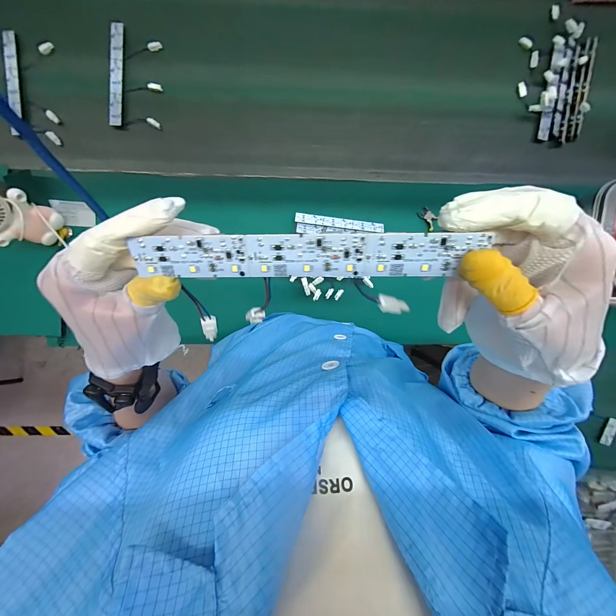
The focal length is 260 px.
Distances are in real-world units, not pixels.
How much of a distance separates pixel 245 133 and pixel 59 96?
0.38 m

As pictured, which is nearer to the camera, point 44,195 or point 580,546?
point 580,546

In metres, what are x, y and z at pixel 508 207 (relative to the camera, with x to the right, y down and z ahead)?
(0.096, -0.048, 0.126)

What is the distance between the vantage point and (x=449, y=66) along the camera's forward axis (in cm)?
59.0

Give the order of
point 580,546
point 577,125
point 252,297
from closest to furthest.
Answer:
point 580,546 < point 252,297 < point 577,125

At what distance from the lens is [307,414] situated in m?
0.21

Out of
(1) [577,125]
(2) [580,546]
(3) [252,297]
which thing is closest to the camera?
(2) [580,546]

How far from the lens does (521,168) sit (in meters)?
0.59

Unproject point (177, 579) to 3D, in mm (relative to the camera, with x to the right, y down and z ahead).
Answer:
(-69, 143, 139)

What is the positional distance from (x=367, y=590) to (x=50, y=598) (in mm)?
184

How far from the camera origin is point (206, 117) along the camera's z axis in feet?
1.82

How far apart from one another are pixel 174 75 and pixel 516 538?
84.2 cm

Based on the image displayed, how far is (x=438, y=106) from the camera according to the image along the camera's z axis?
609mm

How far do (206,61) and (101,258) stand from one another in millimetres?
638

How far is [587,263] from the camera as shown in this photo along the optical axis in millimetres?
131

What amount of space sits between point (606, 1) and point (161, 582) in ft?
3.75

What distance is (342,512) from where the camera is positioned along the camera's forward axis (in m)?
0.16

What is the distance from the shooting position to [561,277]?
138 millimetres

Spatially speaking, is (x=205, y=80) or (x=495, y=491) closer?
(x=495, y=491)

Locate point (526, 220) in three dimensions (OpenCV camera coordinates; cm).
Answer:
(10.5, -4.2, 12.6)

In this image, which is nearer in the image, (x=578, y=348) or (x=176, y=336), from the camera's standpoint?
(x=578, y=348)

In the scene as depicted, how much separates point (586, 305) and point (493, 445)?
0.549ft

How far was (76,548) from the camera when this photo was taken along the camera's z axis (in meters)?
0.17
